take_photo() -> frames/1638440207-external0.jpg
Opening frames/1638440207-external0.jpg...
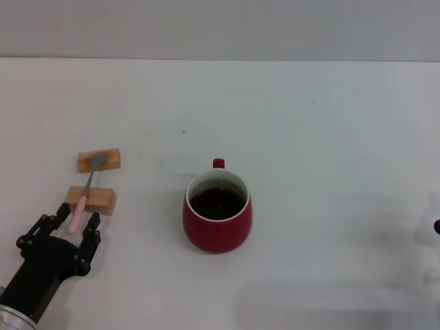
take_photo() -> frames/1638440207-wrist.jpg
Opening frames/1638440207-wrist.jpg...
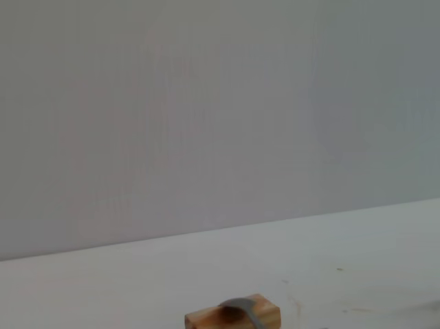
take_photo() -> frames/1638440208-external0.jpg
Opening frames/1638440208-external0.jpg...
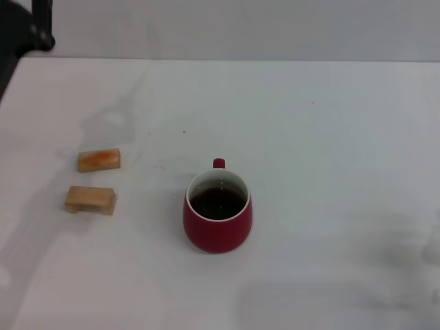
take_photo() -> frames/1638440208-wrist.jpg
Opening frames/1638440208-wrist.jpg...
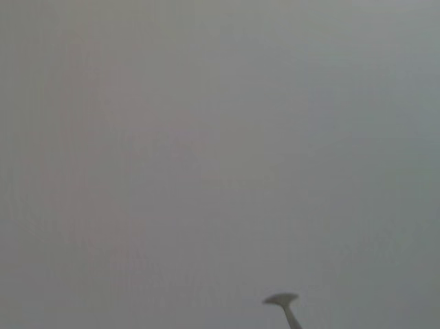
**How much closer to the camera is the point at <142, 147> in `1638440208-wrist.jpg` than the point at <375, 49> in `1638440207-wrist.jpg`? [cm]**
18 cm

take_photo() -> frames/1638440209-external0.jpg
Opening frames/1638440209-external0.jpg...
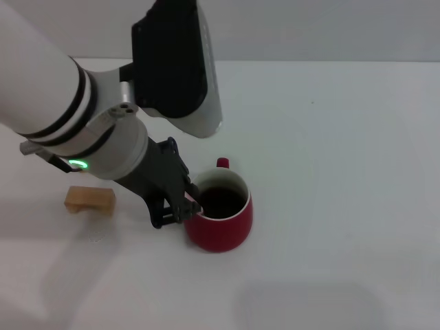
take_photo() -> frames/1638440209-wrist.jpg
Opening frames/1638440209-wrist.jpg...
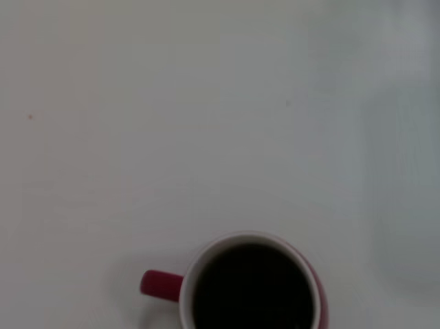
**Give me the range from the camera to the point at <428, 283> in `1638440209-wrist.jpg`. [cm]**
30 cm

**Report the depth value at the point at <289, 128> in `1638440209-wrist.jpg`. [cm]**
37 cm

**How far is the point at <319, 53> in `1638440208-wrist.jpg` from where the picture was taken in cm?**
42 cm

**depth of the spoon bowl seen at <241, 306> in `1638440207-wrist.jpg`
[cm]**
32 cm

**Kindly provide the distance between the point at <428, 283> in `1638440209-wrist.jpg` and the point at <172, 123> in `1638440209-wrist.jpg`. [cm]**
25 cm

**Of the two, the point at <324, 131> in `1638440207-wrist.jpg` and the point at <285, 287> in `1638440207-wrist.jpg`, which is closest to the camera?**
the point at <285, 287> in `1638440207-wrist.jpg`

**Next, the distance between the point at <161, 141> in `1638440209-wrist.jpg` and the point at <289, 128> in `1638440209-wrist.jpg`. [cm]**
12 cm

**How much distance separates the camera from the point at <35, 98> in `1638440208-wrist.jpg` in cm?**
37 cm

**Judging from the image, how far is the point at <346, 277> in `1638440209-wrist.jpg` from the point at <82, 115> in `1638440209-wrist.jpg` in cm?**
28 cm

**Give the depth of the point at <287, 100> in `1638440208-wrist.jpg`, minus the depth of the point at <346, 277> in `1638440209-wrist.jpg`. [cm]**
9 cm

